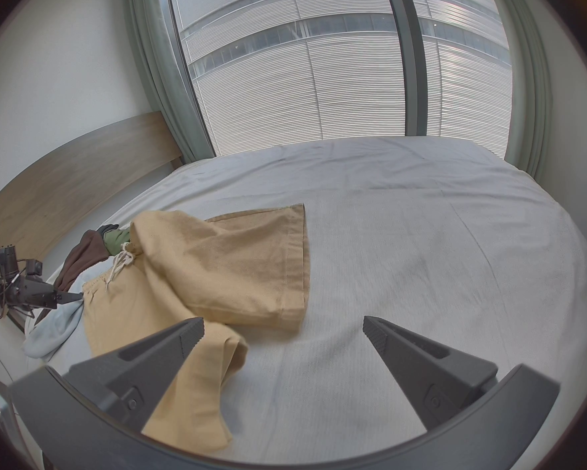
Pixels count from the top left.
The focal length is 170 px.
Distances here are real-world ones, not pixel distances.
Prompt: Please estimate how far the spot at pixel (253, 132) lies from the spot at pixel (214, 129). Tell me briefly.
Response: Around 30.1 centimetres, point to point.

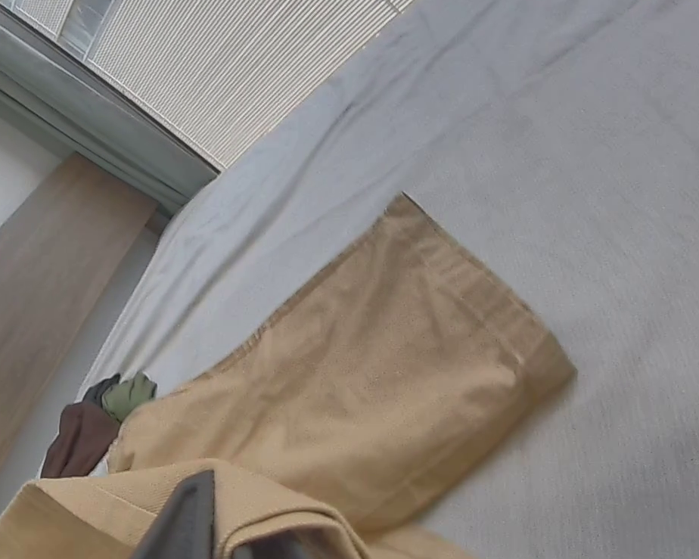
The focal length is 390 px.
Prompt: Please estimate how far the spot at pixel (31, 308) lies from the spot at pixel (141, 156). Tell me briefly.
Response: Around 64.3 centimetres, point to point.

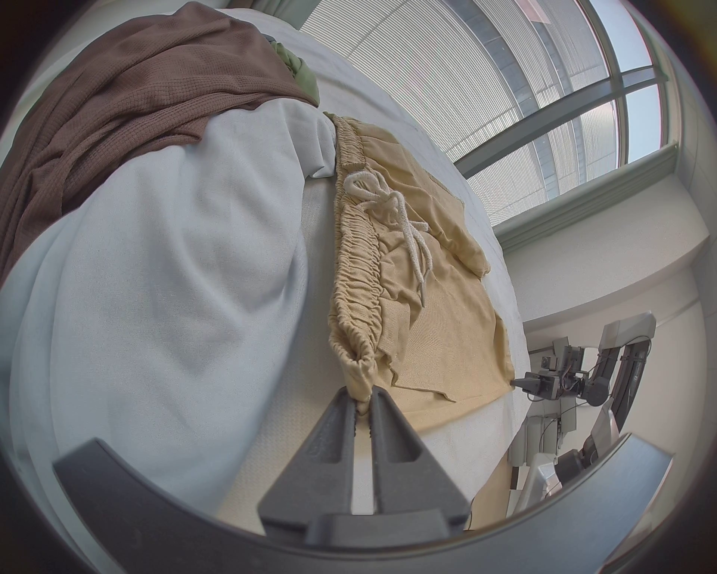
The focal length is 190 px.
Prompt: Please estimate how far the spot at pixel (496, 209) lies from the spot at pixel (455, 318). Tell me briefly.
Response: Around 177.4 centimetres, point to point.

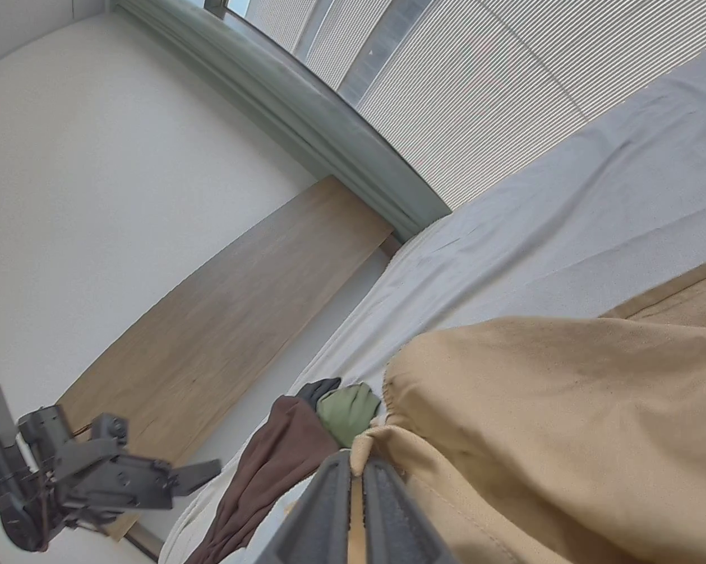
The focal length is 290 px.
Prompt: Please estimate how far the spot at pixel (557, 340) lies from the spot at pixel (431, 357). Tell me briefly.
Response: Around 9.9 centimetres, point to point.

